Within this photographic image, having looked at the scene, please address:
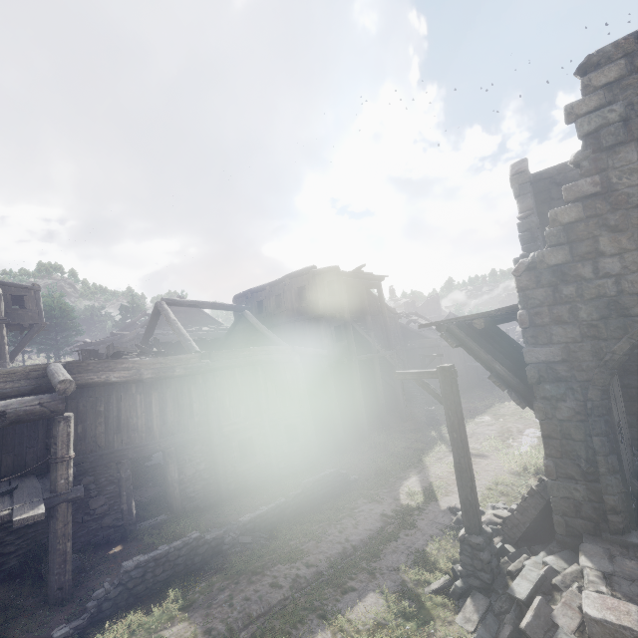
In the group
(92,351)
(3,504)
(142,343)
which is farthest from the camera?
(142,343)

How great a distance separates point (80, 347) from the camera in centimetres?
3212

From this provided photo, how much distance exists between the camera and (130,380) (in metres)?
11.0

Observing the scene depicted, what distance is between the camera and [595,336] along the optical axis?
653 cm

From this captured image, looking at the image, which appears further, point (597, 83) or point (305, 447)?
point (305, 447)

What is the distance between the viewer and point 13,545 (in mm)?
8484

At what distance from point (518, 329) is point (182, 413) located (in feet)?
150

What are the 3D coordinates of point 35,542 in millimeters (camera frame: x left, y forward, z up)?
(7397, 8320, -5837)

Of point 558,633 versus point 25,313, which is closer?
point 558,633

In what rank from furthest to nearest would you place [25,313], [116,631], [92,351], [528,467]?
1. [25,313]
2. [92,351]
3. [528,467]
4. [116,631]

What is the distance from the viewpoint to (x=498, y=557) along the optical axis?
680 centimetres

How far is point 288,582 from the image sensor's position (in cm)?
733

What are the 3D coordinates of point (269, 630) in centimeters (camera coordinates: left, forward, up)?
(91, 591, -577)

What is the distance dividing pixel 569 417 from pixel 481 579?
3823 mm

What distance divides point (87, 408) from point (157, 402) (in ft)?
6.77

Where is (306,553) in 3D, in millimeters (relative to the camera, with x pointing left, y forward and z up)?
(324, 8305, -6112)

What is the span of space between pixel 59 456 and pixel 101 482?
2896 millimetres

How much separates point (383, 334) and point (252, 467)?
1630 cm

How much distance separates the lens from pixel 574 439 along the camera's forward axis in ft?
22.3

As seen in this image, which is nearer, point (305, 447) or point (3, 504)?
point (3, 504)

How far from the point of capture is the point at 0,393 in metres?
8.74

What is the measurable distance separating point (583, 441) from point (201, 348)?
1963 centimetres

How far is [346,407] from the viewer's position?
71.6 feet
